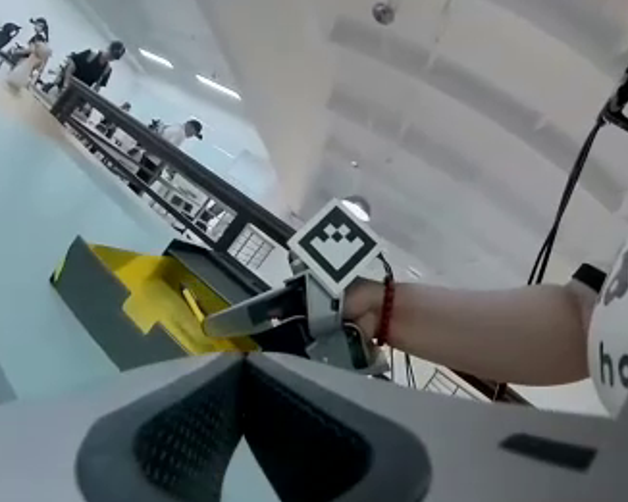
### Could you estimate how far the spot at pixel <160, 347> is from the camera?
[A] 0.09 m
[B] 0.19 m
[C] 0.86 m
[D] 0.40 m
B

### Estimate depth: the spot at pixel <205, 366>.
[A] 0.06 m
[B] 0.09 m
B

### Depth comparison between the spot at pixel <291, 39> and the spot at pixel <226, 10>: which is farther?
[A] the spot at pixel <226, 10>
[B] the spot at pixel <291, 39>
B

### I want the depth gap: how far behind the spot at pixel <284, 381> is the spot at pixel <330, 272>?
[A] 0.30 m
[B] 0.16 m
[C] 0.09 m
B

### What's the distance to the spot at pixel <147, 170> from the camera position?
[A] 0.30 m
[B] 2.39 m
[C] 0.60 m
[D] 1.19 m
B

